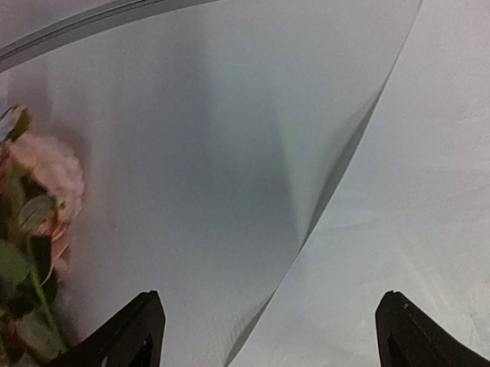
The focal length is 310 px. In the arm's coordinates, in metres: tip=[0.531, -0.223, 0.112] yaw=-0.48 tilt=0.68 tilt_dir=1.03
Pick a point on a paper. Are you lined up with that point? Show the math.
Paper: pixel (447, 213)
Going straight down, the gripper lands at: (267, 267)
Offset right in the picture ≈ 0.134 m
Offset up in the picture ≈ 0.033 m
Picture right, in the arm's axes = (cos(yaw), sin(yaw)) = (cos(-0.48), sin(-0.48)) = (0.887, -0.462)
Picture up, in the arm's axes = (-sin(yaw), cos(yaw)) = (0.462, 0.887)
Move = offset right * picture right + offset up * picture up = 0.134 * (0.887, -0.462) + 0.033 * (0.462, 0.887) = (0.134, -0.033) m
New position = tip + move = (0.531, -0.223) + (0.134, -0.033) = (0.665, -0.256) m
Length of the move = sqrt(0.134^2 + (-0.033)^2) = 0.138 m
Lined up (within 0.02 m)? 0.138 >= 0.02, so no
